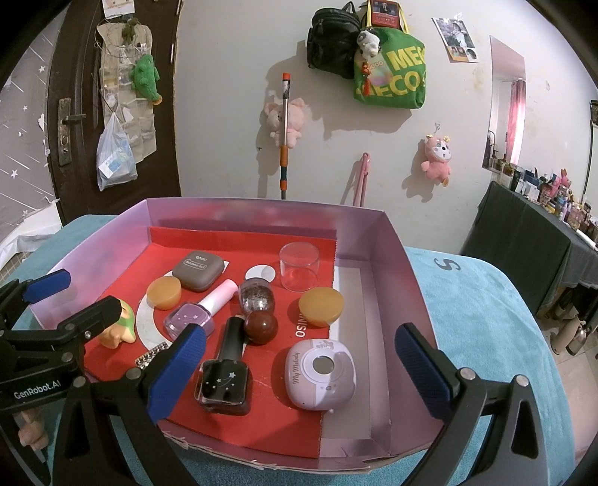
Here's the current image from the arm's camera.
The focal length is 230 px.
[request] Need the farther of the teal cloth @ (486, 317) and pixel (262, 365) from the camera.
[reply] teal cloth @ (486, 317)
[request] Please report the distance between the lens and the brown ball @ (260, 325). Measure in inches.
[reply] 6.4
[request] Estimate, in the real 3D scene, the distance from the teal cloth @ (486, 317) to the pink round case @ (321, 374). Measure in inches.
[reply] 8.2
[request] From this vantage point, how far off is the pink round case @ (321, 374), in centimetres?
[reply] 12.6
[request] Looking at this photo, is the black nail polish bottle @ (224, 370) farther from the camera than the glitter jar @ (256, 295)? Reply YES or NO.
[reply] NO.
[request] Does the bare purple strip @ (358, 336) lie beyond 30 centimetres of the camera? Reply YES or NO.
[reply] NO.
